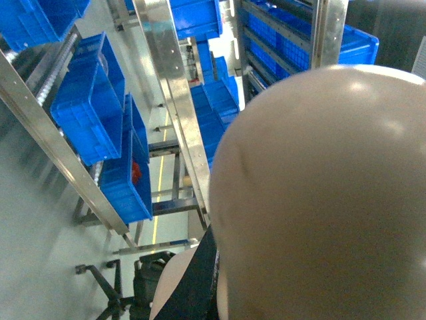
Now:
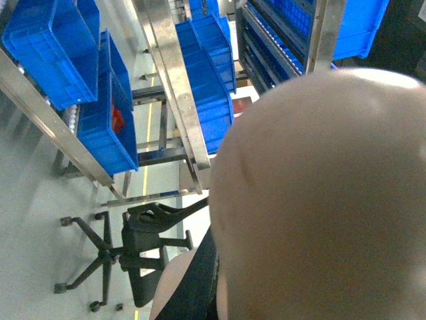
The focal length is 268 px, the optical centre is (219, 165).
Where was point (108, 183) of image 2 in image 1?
[122, 231]
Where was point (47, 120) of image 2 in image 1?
[76, 174]
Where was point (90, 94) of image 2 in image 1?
[116, 152]
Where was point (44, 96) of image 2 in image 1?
[76, 154]
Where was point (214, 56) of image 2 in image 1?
[224, 116]
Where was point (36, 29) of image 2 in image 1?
[78, 102]
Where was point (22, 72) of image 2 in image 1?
[62, 135]
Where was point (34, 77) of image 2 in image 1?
[71, 139]
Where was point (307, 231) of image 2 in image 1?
on the gripper
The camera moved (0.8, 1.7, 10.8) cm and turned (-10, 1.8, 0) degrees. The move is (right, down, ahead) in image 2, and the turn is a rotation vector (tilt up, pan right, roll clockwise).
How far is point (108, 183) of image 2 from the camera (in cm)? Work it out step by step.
In image 1: (122, 231)
Lens distortion: small
Without the rotation = (122, 231) rotated by (10, -1.8, 0) degrees = (115, 183)
Shift in x = 115 − 108 = 7 px, too small to triangulate
Depth by eye ≈ 145.8 cm
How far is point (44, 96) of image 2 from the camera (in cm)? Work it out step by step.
In image 1: (76, 154)
Lens distortion: small
Without the rotation = (76, 154) rotated by (10, -1.8, 0) degrees = (62, 106)
Shift in x = 62 − 44 = 18 px
Pixels from centre = 62 − 219 = -157 px
Depth = (focal length × move right − pixels from centre × move ahead) / shift = (268 × 0.8 − (-157) × 10.8) / 18 = (214.4 − (-1695.6)) / 18 = 1910 / 18 = 106.1 cm
